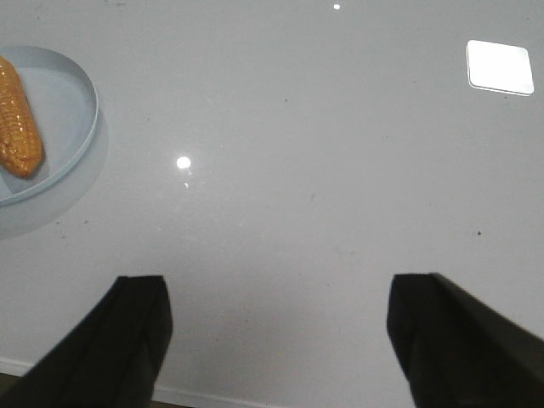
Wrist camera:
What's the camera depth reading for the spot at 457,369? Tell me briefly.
About 7.9 cm.
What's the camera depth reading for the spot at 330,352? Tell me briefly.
About 32.1 cm.
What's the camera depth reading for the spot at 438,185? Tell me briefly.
About 39.5 cm.
